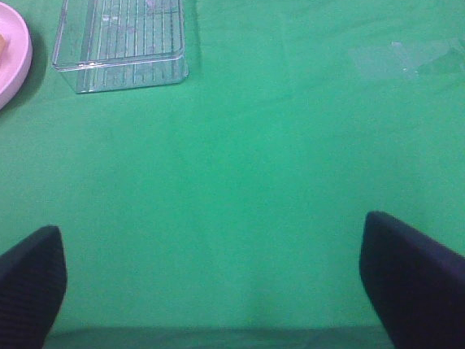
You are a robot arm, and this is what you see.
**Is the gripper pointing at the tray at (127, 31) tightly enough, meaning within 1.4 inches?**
no

